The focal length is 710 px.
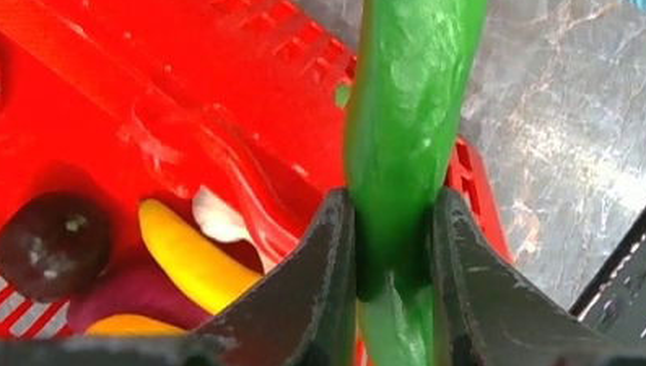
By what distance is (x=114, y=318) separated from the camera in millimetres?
433

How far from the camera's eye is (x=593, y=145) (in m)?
0.385

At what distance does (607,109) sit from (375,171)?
0.293 meters

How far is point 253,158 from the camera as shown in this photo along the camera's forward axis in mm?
170

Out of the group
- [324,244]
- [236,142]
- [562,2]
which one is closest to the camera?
[324,244]

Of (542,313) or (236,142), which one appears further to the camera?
(236,142)

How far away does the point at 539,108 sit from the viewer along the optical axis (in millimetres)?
384

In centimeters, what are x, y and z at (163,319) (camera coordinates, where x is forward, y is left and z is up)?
(43.6, 9.1, -7.9)

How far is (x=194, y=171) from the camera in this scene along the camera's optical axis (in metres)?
0.166

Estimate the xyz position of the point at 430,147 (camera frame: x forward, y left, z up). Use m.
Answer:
(0.124, -0.019, 0.006)

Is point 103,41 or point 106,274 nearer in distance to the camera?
point 103,41

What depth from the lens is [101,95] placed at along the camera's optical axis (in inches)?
6.85

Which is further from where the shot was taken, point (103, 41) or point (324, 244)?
point (103, 41)

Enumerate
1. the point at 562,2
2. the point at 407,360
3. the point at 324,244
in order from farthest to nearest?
the point at 562,2, the point at 407,360, the point at 324,244

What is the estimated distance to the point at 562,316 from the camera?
8.0 centimetres

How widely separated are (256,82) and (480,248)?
160 millimetres

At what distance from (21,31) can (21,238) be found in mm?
285

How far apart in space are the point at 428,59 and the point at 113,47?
0.294 feet

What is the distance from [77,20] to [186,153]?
0.044m

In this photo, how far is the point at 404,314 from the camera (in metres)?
0.139

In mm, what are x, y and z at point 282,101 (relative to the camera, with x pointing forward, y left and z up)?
(253, 14, 29)

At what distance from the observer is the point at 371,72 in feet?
0.393

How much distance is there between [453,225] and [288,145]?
115mm
